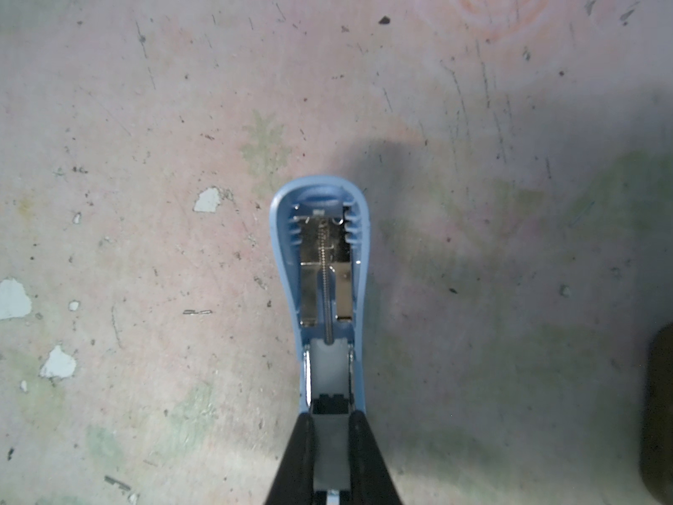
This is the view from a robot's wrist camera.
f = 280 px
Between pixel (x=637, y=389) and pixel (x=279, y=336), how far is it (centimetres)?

My estimate is 13.8 cm.

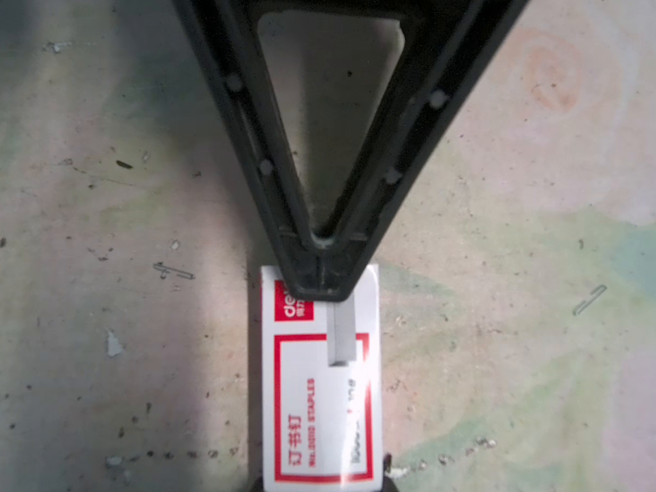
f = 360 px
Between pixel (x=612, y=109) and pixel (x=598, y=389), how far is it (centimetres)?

My estimate is 8.1 cm.

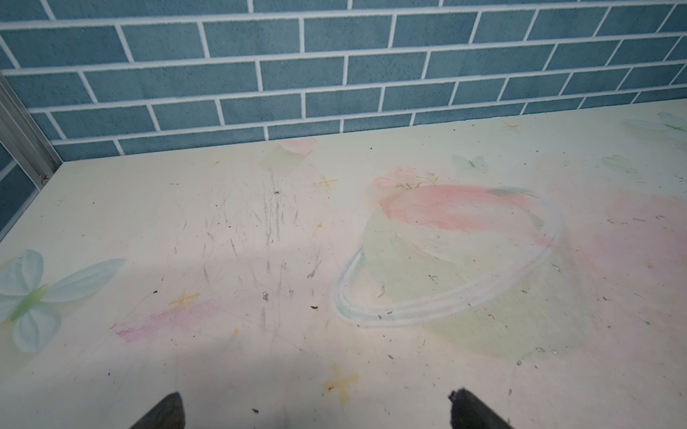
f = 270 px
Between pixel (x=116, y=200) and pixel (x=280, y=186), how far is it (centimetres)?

My estimate is 18.9 cm.

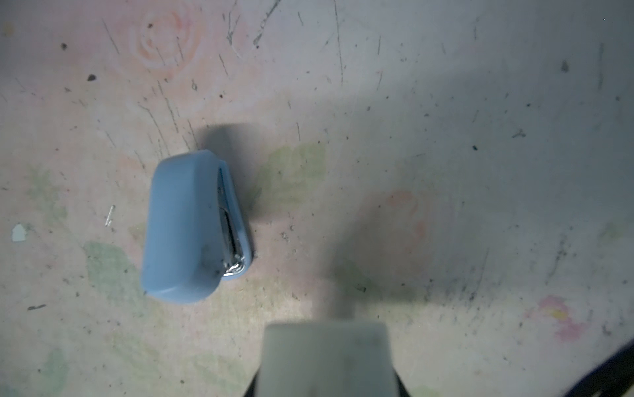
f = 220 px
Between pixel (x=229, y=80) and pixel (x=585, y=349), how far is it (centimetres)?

My estimate is 22.5 cm.

